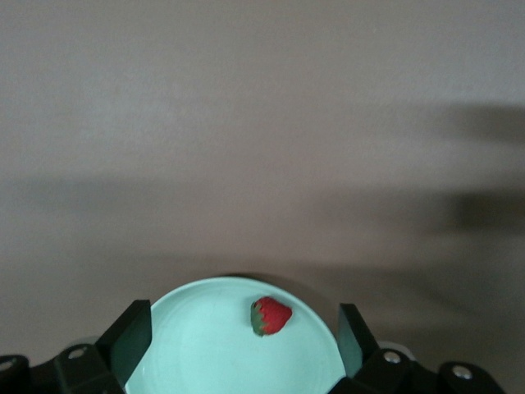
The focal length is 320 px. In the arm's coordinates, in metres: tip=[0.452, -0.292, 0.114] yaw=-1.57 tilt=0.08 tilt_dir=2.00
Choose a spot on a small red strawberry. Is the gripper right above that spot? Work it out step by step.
Small red strawberry: at (271, 315)
Going straight down, the gripper lands at: (263, 253)
Error right in the picture ≈ 0.008 m
Error up in the picture ≈ -0.045 m
Picture right, in the arm's axes = (cos(yaw), sin(yaw)) = (cos(-1.57), sin(-1.57)) = (0.001, -1.000)
Picture up, in the arm's axes = (-sin(yaw), cos(yaw)) = (1.000, 0.001)
Move = error right × picture right + error up × picture up = 0.008 × (0.001, -1.000) + (-0.045) × (1.000, 0.001) = (-0.045, -0.008) m
Target = tip + move = (0.452, -0.292) + (-0.045, -0.008) = (0.407, -0.300) m
Length of the move = √((-0.045)² + (-0.008)²) = 0.046 m
Lined up (within 0.02 m)? 0.046 ≥ 0.02, so no
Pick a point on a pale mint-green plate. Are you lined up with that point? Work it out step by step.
Pale mint-green plate: at (205, 350)
Going straight down, the gripper lands at: (263, 253)
Error right in the picture ≈ -0.057 m
Error up in the picture ≈ -0.096 m
Picture right, in the arm's axes = (cos(yaw), sin(yaw)) = (cos(-1.57), sin(-1.57)) = (0.001, -1.000)
Picture up, in the arm's axes = (-sin(yaw), cos(yaw)) = (1.000, 0.001)
Move = error right × picture right + error up × picture up = -0.057 × (0.001, -1.000) + (-0.096) × (1.000, 0.001) = (-0.096, 0.057) m
Target = tip + move = (0.452, -0.292) + (-0.096, 0.057) = (0.356, -0.235) m
Length of the move = √((-0.096)² + 0.057²) = 0.112 m
Lined up (within 0.02 m)? 0.112 ≥ 0.02, so no
